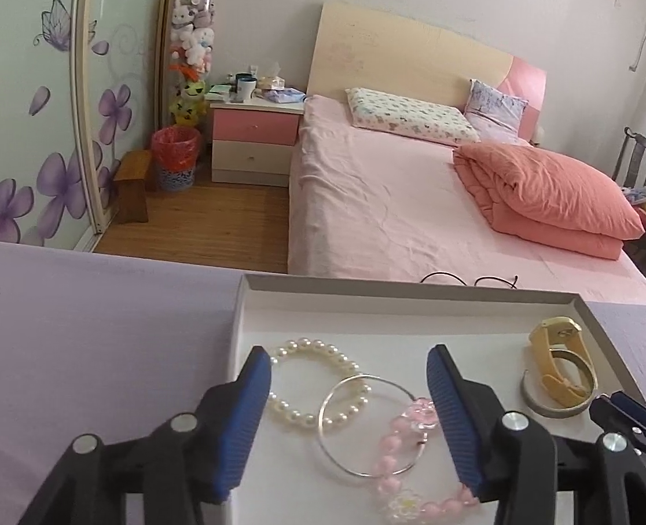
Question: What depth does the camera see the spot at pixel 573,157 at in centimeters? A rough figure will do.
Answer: 219 centimetres

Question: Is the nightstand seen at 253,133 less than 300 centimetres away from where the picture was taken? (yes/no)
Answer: Yes

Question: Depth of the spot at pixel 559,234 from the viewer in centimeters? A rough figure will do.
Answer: 102 centimetres

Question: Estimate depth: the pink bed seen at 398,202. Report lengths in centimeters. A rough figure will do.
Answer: 109 centimetres

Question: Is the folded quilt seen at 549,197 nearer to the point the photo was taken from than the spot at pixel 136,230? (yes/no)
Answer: Yes

